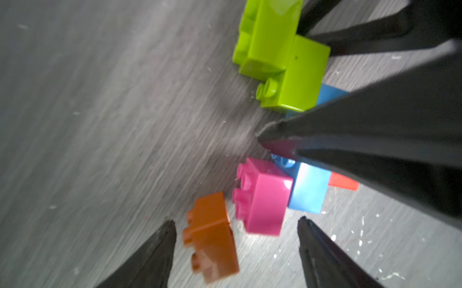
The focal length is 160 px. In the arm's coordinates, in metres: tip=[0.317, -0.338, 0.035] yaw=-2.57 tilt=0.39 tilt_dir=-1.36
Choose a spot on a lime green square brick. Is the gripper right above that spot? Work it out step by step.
Lime green square brick: at (268, 25)
Spot straight below the gripper: (234, 230)
Error right in the image ~ 0.014 m
Error up in the image ~ 0.101 m
Image right, in the arm's axes = (cos(yaw), sin(yaw)) = (cos(-2.57), sin(-2.57)) = (-0.841, -0.541)
Image up, in the arm's axes = (-sin(yaw), cos(yaw)) = (0.541, -0.841)
Move = error right * image right + error up * image up = 0.014 * (-0.841, -0.541) + 0.101 * (0.541, -0.841) = (0.043, -0.093) m
New position = tip + move = (0.317, -0.338) + (0.043, -0.093) = (0.360, -0.431) m
Distance to move = sqrt(0.043**2 + (-0.093)**2) = 0.102 m
Lined up (within 0.02 m)? 0.102 >= 0.02, so no
